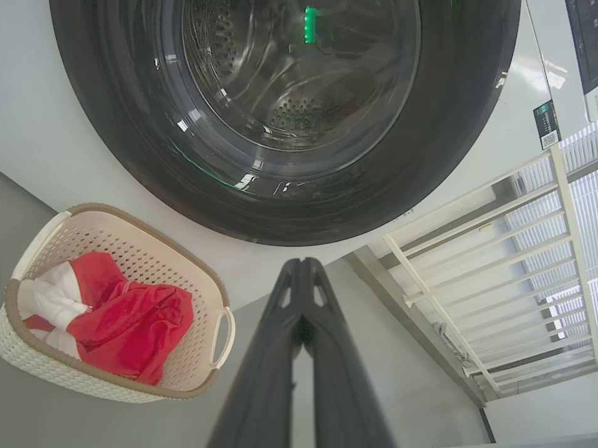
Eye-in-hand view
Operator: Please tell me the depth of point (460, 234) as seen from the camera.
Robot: 1599 mm
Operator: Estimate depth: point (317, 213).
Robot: 428 mm
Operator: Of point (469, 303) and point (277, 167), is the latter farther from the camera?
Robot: No
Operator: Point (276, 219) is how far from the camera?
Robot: 430 mm
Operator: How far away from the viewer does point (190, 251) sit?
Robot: 526 mm
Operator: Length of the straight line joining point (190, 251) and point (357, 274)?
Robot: 1205 mm
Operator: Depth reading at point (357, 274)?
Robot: 1605 mm
